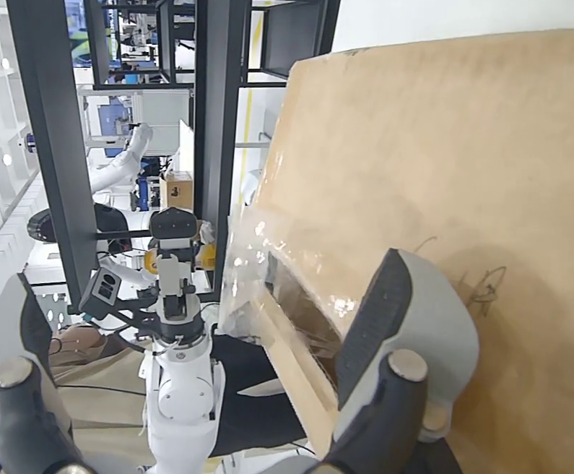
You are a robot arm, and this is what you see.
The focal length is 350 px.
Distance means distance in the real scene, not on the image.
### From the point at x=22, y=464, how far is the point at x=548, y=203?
5.0 in.

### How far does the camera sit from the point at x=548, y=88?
3.7 in.

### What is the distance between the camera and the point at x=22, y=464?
2.2 in.

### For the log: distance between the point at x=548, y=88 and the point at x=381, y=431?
3.5 in.

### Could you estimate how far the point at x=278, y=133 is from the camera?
9.9 in.

